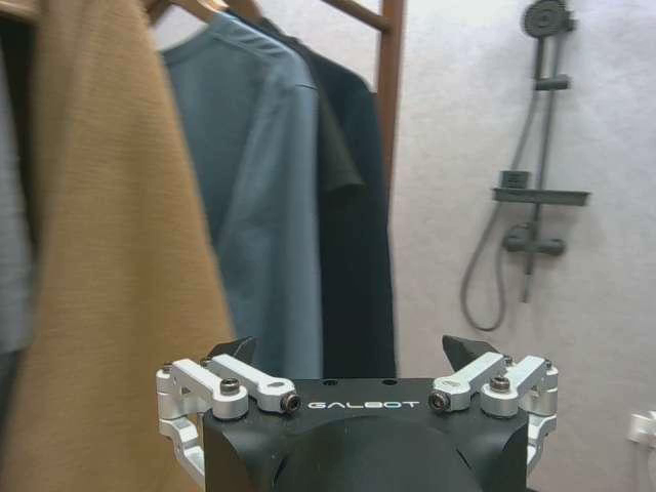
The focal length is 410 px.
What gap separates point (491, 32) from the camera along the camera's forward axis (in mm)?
1405

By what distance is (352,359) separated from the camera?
456 mm

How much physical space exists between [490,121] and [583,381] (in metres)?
0.941

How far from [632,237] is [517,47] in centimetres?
72.8

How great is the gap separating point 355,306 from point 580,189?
119.9 cm

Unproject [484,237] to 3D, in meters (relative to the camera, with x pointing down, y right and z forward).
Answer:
(-0.052, 0.549, 1.457)

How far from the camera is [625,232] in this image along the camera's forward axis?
1.266 m

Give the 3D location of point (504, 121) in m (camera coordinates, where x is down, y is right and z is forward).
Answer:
(-0.453, 0.602, 1.404)

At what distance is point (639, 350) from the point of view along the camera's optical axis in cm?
127.1

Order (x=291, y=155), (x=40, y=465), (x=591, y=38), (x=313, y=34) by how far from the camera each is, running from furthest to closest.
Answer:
(x=313, y=34)
(x=591, y=38)
(x=291, y=155)
(x=40, y=465)

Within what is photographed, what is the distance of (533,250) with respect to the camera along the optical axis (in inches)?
51.77

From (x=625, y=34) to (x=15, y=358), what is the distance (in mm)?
1643

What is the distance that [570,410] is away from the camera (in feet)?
4.497

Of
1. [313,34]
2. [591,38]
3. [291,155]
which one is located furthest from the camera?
[313,34]

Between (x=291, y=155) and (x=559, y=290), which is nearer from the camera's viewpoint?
(x=291, y=155)

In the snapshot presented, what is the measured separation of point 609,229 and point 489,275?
0.394 meters

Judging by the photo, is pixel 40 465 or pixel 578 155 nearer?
pixel 40 465

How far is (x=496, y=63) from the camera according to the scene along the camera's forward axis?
1.405 m

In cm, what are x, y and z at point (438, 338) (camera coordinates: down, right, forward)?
(33.4, 41.0, 155.7)

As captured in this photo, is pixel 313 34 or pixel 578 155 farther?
pixel 313 34

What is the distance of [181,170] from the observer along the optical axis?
26.4 cm

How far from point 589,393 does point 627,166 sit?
2.435ft

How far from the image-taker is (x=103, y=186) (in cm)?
24.5
